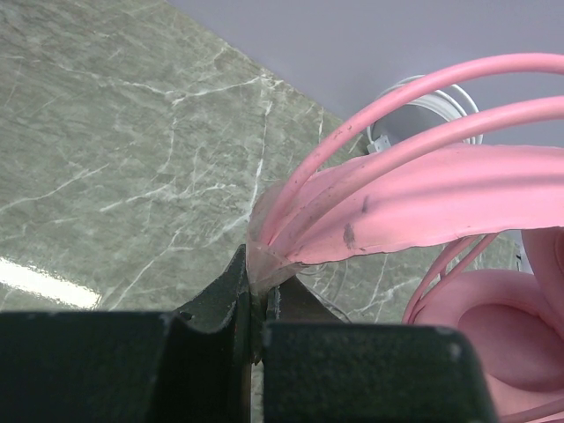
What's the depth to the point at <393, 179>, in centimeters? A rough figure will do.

Roughly 10 cm from the viewpoint.

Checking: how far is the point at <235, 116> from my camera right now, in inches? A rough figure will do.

Maybe 20 in.

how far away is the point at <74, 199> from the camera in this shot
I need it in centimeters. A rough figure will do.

Depth: 37 cm.

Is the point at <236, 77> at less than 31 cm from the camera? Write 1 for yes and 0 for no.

0

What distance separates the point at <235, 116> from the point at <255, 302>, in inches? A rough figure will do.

I'd say 18 in.

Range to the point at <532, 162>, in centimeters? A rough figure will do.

It's about 10 cm away.

